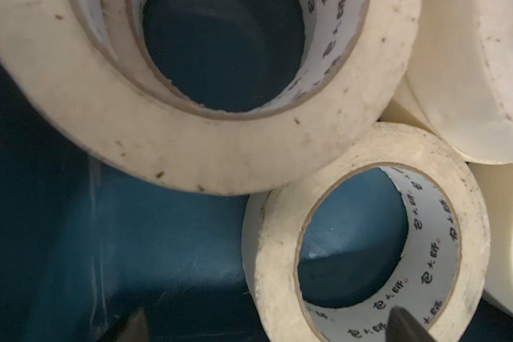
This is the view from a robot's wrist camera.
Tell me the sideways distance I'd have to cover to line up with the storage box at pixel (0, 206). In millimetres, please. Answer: Should be 72 millimetres left.
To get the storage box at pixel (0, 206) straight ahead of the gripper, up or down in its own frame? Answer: In the gripper's frame, the vertical direction toward the storage box at pixel (0, 206) is up.
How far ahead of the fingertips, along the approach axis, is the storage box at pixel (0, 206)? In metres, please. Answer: The storage box at pixel (0, 206) is 0.009 metres ahead.
